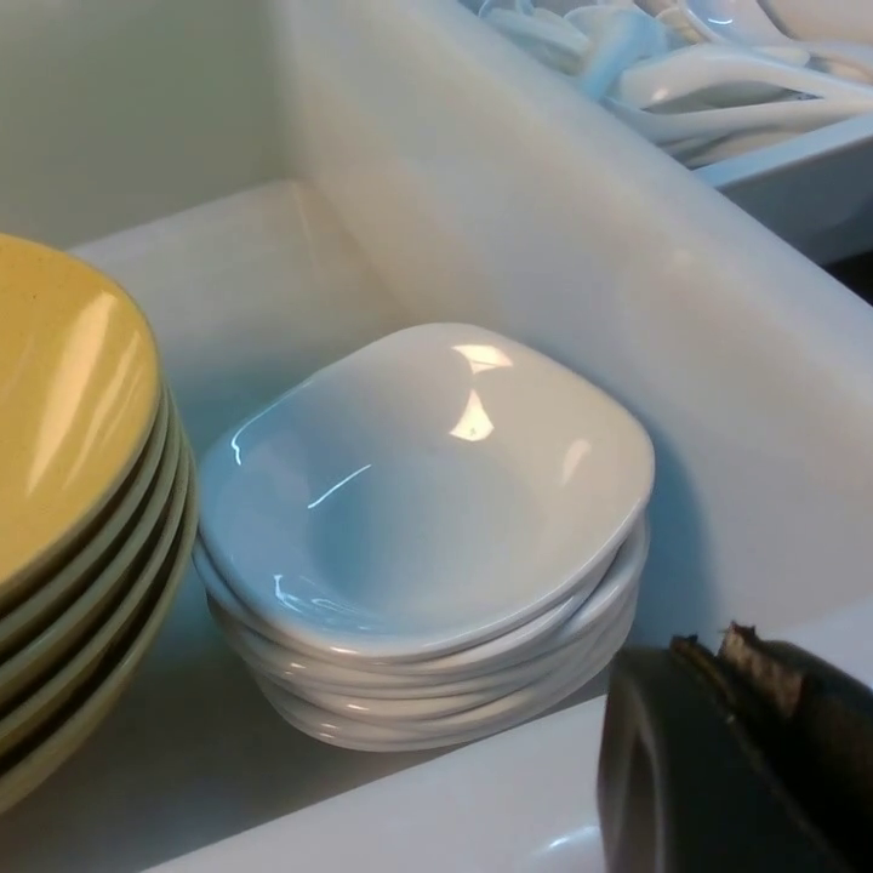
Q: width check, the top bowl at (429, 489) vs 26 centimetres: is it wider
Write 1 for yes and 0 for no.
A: 0
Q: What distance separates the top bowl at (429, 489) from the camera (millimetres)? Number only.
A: 348
